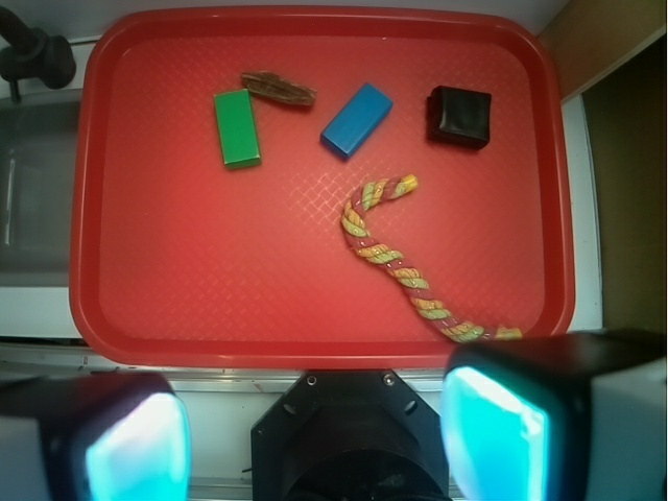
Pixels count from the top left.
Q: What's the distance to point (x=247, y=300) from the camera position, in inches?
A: About 10.5 in.
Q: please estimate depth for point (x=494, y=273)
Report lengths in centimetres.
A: About 27.8 cm.
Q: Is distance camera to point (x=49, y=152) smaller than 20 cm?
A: No.
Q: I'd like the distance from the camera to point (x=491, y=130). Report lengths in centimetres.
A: About 28.9 cm.
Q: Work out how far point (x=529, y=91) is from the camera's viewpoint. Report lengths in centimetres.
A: About 29.4 cm.
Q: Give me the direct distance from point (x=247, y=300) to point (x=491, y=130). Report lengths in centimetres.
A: About 24.9 cm.
